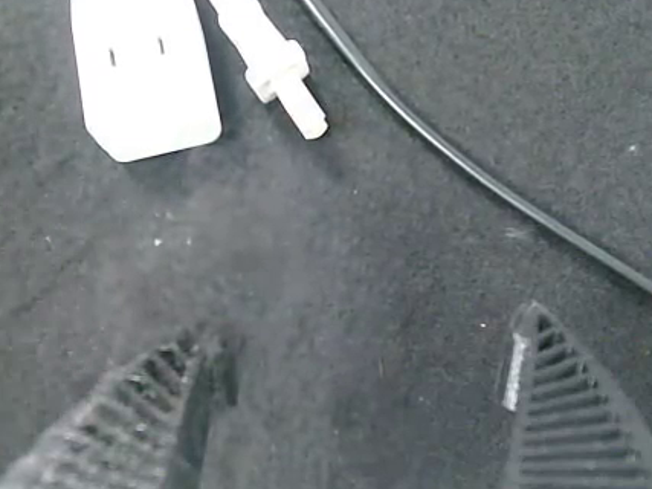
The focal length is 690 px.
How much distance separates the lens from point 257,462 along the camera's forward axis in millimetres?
166

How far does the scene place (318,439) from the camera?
0.166m

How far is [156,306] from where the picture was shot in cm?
17.3

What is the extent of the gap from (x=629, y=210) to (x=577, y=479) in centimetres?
9.6

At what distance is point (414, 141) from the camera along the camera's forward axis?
17.7 centimetres

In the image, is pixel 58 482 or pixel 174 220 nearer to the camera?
pixel 58 482

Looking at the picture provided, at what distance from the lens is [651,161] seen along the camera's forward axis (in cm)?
17.3

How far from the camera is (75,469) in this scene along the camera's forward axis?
0.090 m

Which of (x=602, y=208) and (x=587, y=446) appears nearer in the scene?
(x=587, y=446)

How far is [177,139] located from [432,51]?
70 millimetres

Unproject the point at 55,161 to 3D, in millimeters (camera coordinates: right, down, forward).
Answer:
(-72, -22, 181)

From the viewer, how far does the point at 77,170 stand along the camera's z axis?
7.09 inches

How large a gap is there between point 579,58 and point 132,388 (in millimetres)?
138

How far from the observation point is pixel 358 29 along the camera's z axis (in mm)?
184

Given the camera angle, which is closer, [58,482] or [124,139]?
[58,482]

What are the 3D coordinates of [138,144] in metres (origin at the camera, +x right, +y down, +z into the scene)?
(-0.047, -0.025, 0.173)

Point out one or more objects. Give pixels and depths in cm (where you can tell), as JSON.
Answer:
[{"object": "black cable", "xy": [474, 173]}, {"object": "loose plug", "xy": [267, 63], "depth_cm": 16.1}]

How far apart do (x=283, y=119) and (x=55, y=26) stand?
0.226ft
